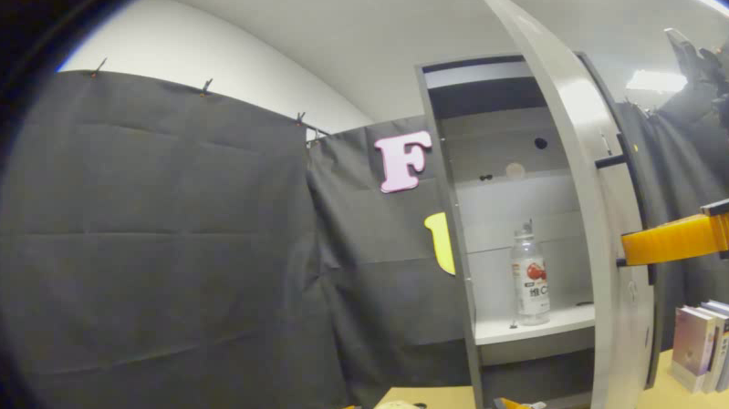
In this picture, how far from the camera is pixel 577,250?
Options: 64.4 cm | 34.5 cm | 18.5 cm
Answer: 64.4 cm
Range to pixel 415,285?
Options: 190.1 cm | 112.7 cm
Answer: 112.7 cm
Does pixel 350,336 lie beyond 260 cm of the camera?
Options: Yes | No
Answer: No
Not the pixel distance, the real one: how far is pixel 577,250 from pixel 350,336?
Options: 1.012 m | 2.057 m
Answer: 1.012 m
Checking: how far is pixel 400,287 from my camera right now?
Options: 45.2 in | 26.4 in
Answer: 45.2 in
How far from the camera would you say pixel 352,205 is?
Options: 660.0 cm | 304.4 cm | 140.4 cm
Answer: 140.4 cm
